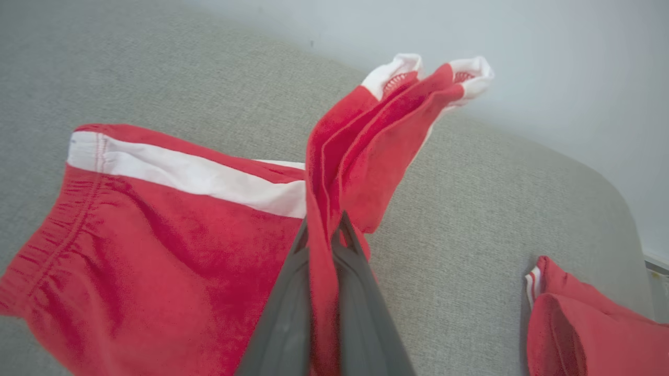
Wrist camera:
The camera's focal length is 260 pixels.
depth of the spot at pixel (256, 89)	250mm.
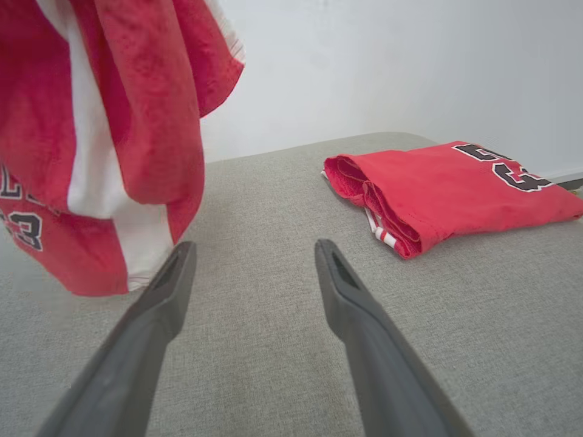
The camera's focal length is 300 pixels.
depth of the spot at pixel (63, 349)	194mm.
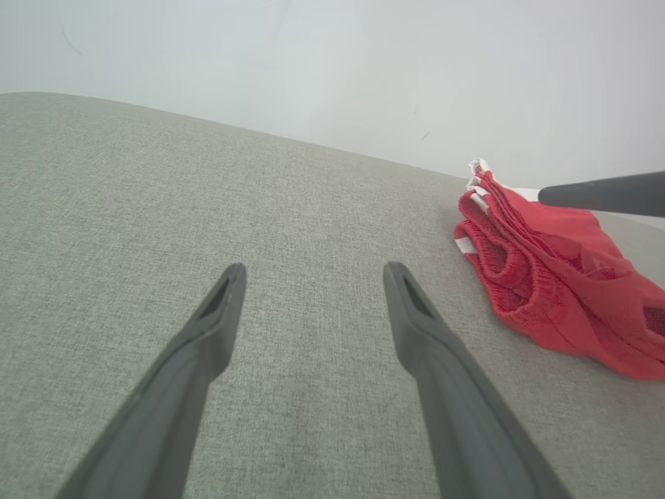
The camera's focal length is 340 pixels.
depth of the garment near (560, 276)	225mm.
